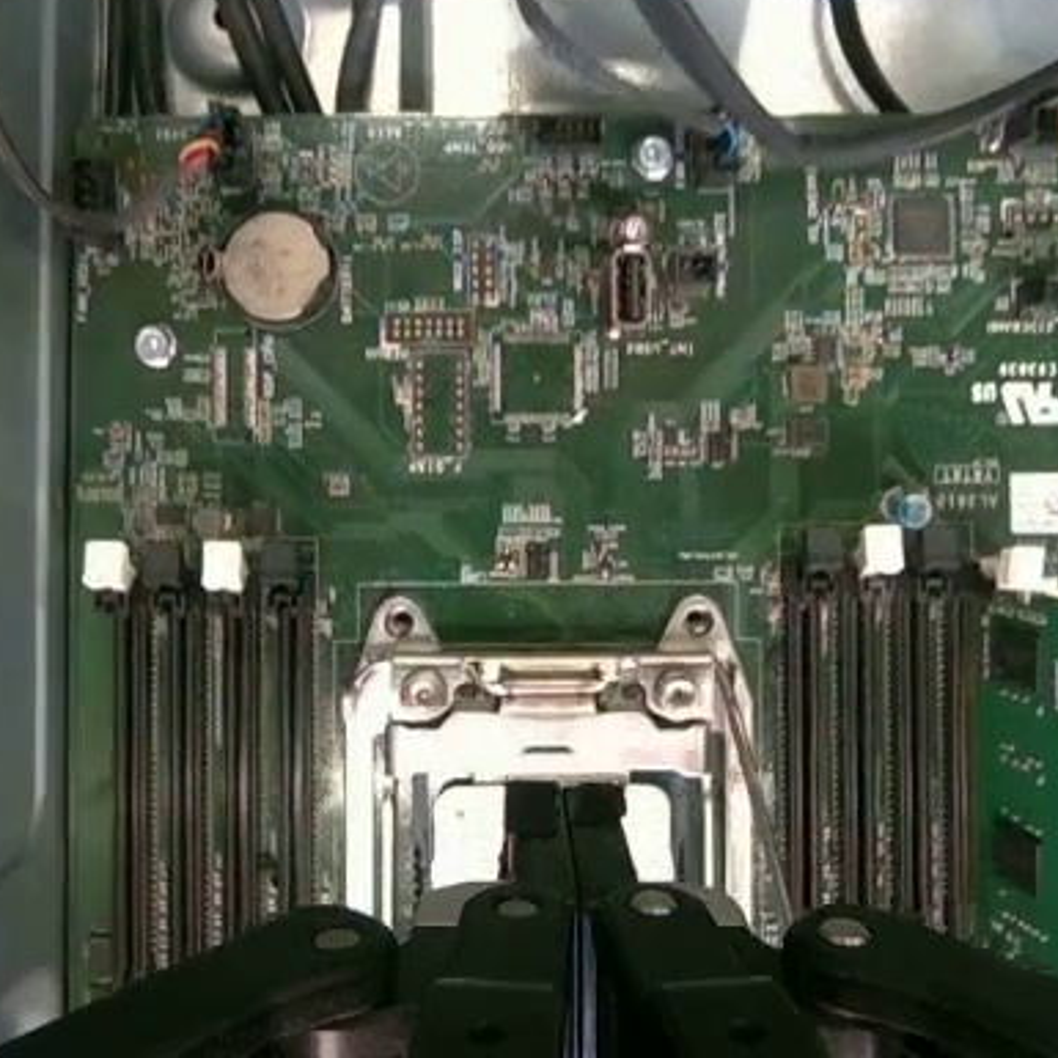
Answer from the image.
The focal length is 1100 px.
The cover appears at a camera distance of 198mm.
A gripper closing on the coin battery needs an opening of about 20mm.
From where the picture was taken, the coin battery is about 201mm away.
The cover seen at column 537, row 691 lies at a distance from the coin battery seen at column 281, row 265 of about 91mm.
